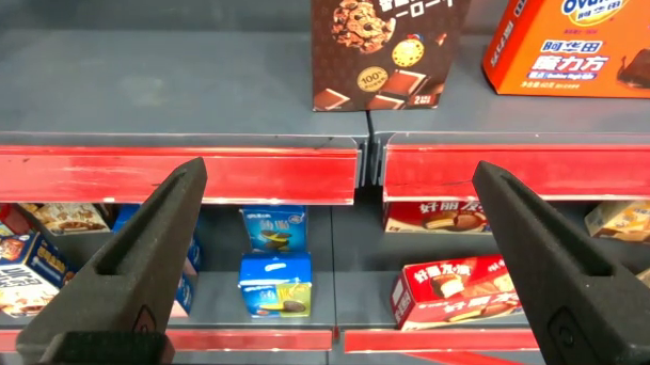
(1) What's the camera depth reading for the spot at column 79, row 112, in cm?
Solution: Its depth is about 24.0 cm.
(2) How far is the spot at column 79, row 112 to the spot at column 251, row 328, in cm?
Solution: They're about 37.5 cm apart.
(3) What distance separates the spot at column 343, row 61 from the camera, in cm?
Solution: Somewhere near 21.0 cm.
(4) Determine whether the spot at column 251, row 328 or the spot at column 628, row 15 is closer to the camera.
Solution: Closer: the spot at column 628, row 15
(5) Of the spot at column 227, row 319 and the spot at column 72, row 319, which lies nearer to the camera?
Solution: The spot at column 72, row 319 is in front.
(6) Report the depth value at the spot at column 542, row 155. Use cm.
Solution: 22.2 cm or so.
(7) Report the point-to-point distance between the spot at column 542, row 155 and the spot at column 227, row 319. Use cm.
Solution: Roughly 45.5 cm.
